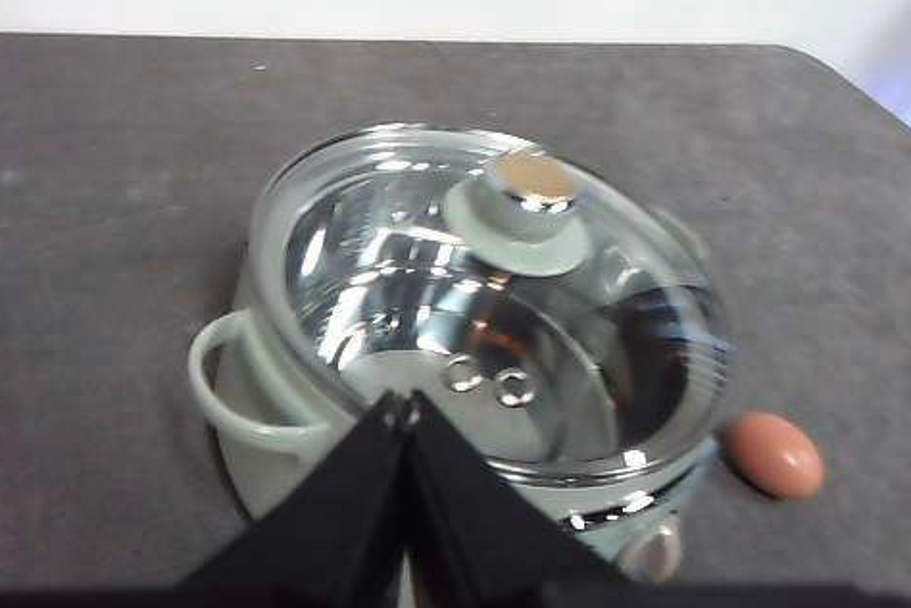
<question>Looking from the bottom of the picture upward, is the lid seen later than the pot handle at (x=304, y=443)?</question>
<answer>Yes</answer>
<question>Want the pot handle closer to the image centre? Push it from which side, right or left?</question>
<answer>Left</answer>
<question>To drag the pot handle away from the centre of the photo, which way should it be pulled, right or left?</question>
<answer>Left</answer>
